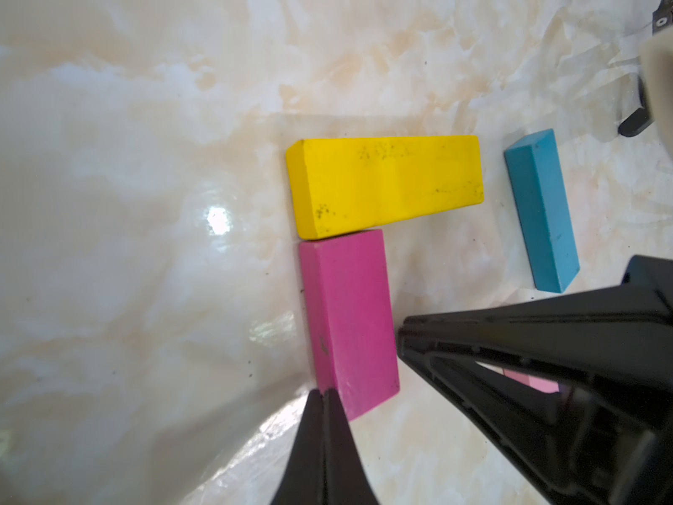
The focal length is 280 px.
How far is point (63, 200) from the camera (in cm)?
7.0
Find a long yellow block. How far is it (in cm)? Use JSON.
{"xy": [384, 184], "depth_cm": 10.1}
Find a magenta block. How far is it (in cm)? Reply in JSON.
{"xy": [346, 322], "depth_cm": 9.5}
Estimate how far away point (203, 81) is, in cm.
8.6
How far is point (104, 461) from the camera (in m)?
0.076
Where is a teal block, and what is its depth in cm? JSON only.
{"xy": [541, 213], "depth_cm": 16.2}
